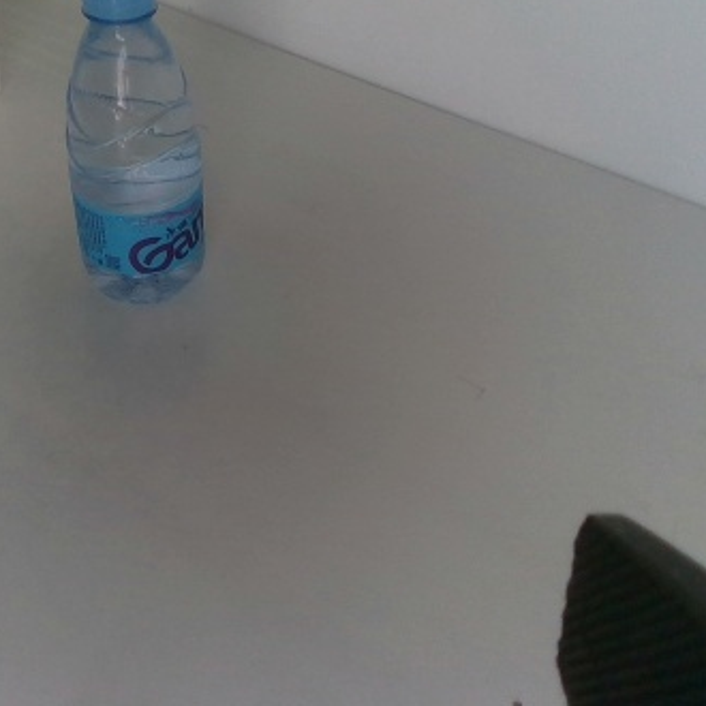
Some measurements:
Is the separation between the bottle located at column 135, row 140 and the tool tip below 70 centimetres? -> yes
